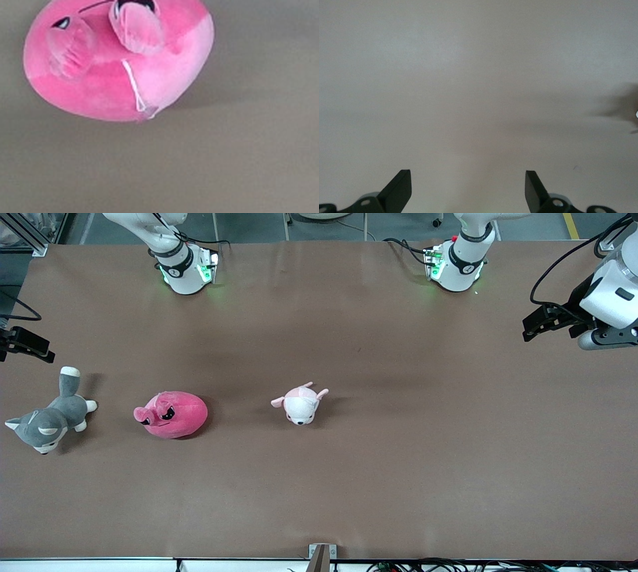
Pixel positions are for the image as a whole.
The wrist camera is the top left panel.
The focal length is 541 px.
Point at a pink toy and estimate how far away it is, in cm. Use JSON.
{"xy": [121, 49], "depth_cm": 46.8}
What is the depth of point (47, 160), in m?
0.643
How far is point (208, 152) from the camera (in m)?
0.648
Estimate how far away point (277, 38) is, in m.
0.628
